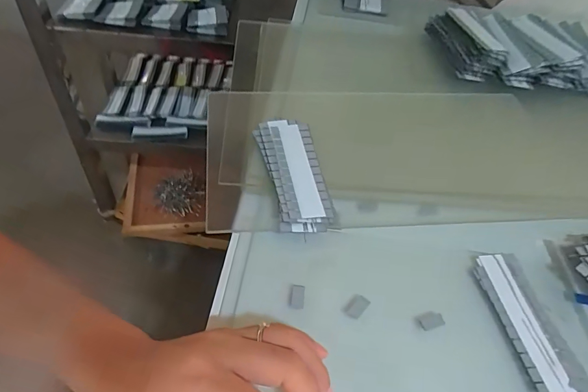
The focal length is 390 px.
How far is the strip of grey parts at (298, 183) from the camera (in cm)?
37.0
